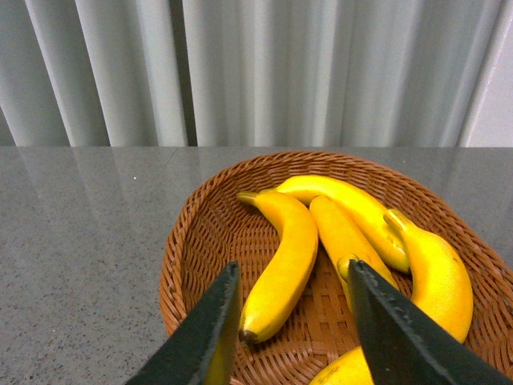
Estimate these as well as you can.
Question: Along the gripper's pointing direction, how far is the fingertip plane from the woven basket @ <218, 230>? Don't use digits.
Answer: eight inches

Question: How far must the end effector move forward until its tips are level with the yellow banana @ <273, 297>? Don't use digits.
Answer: four inches

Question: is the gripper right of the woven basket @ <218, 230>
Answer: yep

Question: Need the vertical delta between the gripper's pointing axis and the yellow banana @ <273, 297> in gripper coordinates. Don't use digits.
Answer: four inches down

